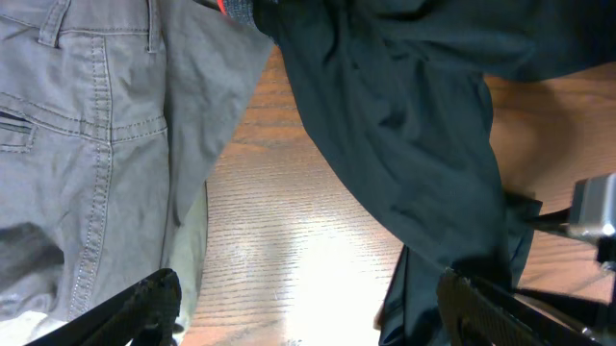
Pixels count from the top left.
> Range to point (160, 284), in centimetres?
8.4 cm
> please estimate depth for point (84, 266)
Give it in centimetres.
20.5 cm
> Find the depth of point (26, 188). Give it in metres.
0.200 m
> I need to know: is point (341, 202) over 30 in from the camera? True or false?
false
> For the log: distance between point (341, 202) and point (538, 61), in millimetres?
232 mm
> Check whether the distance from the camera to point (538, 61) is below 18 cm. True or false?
false
